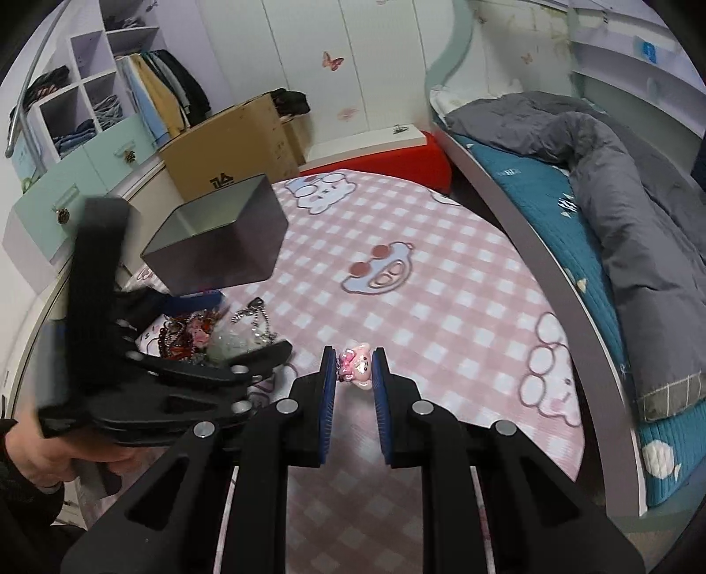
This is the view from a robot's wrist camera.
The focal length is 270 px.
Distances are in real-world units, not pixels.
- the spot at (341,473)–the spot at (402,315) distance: 0.111 metres
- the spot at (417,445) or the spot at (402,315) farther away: the spot at (402,315)
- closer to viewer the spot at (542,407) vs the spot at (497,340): the spot at (542,407)
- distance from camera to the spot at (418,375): 0.155 metres
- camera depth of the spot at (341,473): 0.124 metres
